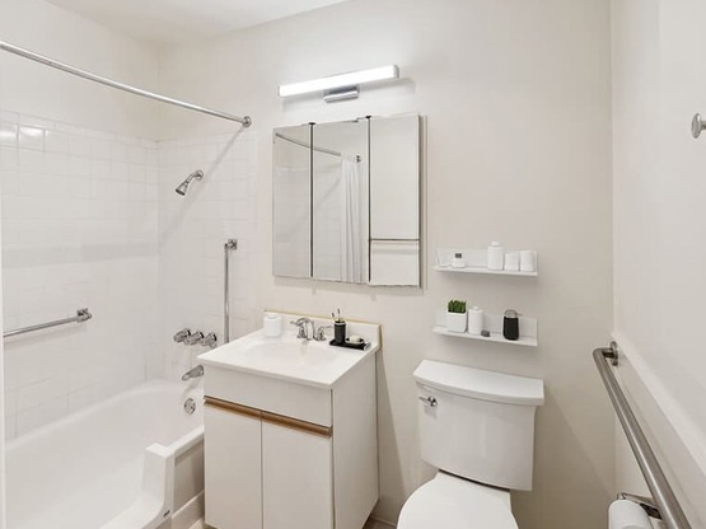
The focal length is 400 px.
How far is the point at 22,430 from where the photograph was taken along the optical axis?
72.9 inches

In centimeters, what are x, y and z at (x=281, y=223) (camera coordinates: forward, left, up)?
(214, 39, 22)

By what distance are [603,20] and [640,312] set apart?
1093mm

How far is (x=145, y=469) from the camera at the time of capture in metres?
1.69

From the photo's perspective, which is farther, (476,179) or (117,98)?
(117,98)

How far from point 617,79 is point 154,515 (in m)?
2.43

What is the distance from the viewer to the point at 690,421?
2.91 feet

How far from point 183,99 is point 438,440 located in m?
2.35

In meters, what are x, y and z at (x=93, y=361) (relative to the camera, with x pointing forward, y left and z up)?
(2.18, 1.46, -0.55)

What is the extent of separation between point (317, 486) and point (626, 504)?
1022mm

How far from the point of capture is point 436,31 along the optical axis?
1.78 meters

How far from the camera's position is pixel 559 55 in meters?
1.60

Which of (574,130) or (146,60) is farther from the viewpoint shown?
(146,60)

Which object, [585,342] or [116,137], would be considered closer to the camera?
[585,342]

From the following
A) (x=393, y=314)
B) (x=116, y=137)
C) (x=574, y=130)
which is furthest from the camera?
(x=116, y=137)

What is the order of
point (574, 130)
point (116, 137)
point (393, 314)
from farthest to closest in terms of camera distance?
point (116, 137), point (393, 314), point (574, 130)

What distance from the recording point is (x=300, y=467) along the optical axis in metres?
1.57

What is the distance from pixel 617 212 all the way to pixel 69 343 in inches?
103

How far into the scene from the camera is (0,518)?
1.07 meters

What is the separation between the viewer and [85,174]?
211 cm

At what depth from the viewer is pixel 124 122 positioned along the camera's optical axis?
231 cm

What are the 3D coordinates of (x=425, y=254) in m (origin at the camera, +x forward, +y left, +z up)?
(1.85, -0.33, 0.04)

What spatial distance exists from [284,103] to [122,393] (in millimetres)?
1928
